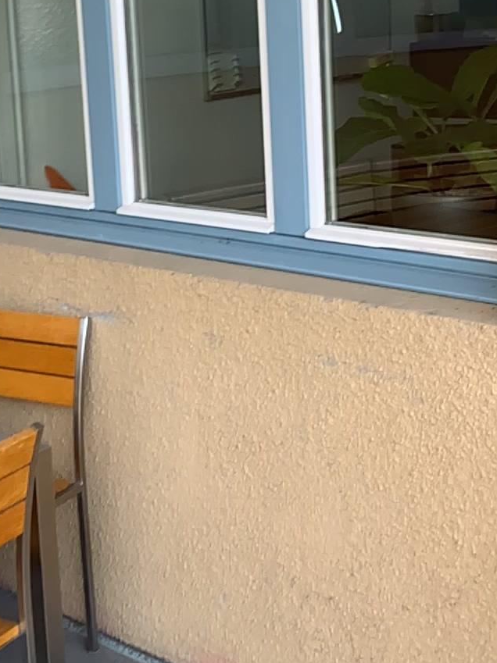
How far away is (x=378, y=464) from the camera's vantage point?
2.63 m

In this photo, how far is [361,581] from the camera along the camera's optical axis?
274 centimetres

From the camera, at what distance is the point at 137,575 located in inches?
128

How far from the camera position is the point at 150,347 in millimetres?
3010

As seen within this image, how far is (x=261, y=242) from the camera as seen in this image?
2825mm

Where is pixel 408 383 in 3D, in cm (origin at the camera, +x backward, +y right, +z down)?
(-253, 32, 10)

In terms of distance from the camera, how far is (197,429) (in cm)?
297

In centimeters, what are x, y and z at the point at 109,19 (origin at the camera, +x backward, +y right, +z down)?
(-300, -34, -76)

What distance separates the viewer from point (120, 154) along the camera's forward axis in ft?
10.4

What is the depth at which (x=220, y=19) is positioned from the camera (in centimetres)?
447

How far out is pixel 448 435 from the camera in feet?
8.20
